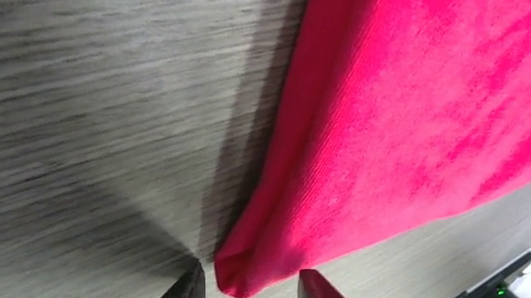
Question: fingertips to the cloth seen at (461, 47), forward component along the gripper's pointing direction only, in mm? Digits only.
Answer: 34

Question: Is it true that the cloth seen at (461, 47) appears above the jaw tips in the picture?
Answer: yes

